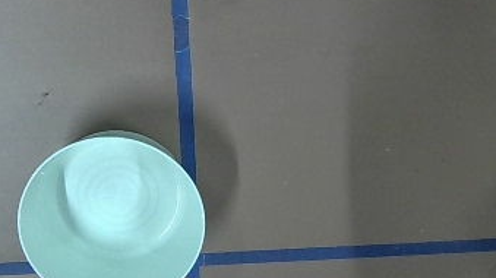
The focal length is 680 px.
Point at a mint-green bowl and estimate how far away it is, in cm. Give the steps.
Position in the image: (111, 211)
Edge pixels: (31, 262), (191, 182)
Span in the image = √((191 − 31)² + (262 − 182)²) = 179 px
Actual span ≈ 11.6 cm
Distance from the camera = focal length × actual span / span in the image = 680 × 11.6 / 179 = 44.1 cm
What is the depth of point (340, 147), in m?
0.465
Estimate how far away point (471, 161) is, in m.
0.468
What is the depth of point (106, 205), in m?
0.474
